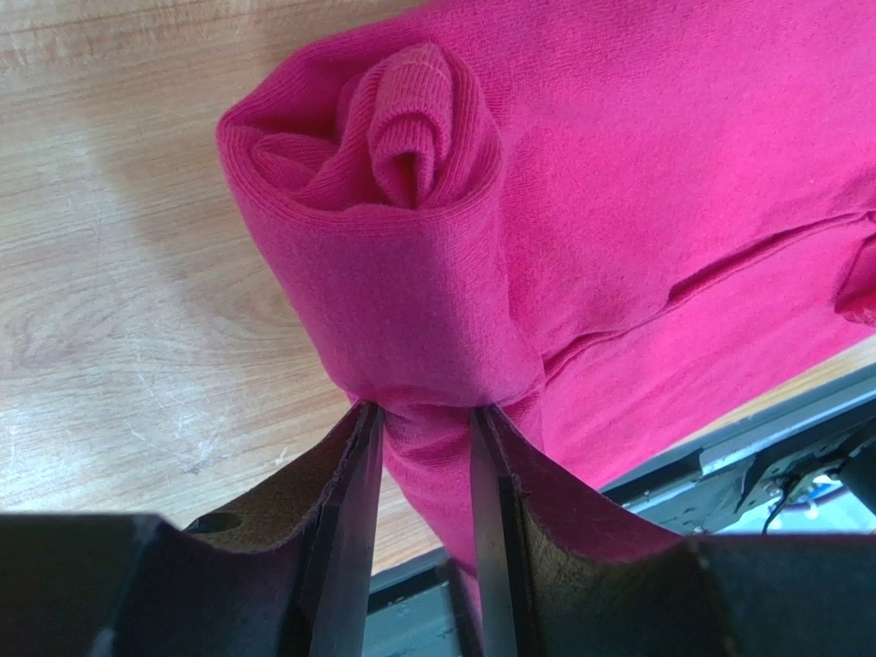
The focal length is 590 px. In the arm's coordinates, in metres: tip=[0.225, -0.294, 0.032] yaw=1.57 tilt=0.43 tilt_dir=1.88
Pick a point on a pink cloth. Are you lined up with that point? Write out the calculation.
Pink cloth: pixel (598, 203)
Spot straight below the gripper: (426, 409)
Gap right in the image ≈ 0.056 m
Gap up in the image ≈ 0.036 m
Image right, in the arm's axes = (cos(yaw), sin(yaw)) = (cos(1.57), sin(1.57)) = (0.001, 1.000)
Image up, in the arm's axes = (-sin(yaw), cos(yaw)) = (-1.000, 0.001)
Move = gap right × image right + gap up × image up = 0.056 × (0.001, 1.000) + 0.036 × (-1.000, 0.001) = (-0.036, 0.056) m
Goal = tip + move = (0.225, -0.294) + (-0.036, 0.056) = (0.189, -0.238) m
Length of the move = √((-0.036)² + 0.056²) = 0.067 m
Lined up (within 0.02 m)? 0.067 ≥ 0.02, so no
